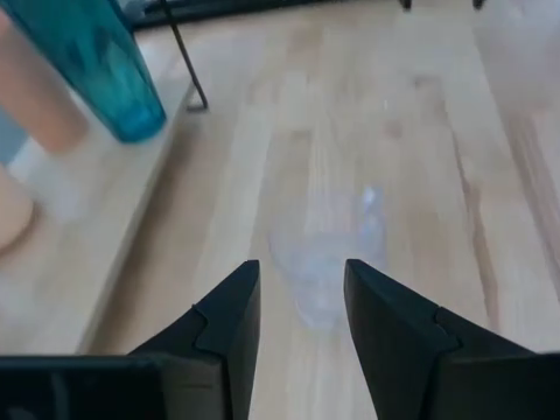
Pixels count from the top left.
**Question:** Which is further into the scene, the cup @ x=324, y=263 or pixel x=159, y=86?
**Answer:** pixel x=159, y=86

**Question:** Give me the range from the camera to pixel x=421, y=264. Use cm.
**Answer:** approx. 30.3cm

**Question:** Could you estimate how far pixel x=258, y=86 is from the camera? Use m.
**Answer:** approx. 0.492m

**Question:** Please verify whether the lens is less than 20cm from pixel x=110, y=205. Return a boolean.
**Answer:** false

